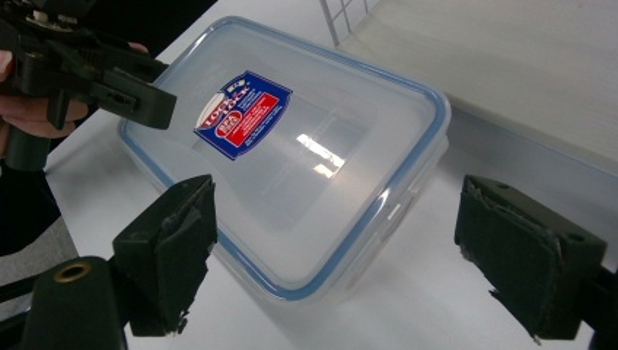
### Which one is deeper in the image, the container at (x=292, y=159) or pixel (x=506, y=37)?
pixel (x=506, y=37)

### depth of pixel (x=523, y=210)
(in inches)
about 2.8 inches

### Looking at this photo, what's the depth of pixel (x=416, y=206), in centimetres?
about 19.5 centimetres

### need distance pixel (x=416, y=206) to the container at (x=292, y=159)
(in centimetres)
about 8.9 centimetres

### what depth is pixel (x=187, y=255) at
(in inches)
about 2.9 inches

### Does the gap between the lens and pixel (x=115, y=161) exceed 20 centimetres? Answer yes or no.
yes

